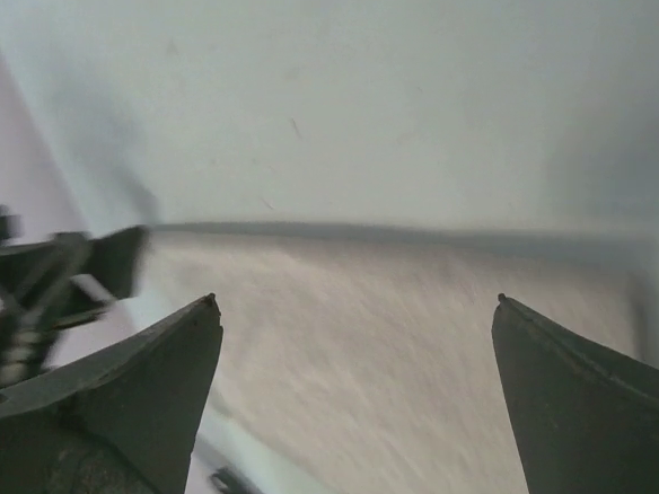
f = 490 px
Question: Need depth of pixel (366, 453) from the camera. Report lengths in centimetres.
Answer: 34.0 cm

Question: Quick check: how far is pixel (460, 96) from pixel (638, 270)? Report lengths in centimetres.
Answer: 7.6 cm

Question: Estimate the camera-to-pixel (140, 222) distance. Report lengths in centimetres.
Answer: 51.9 cm

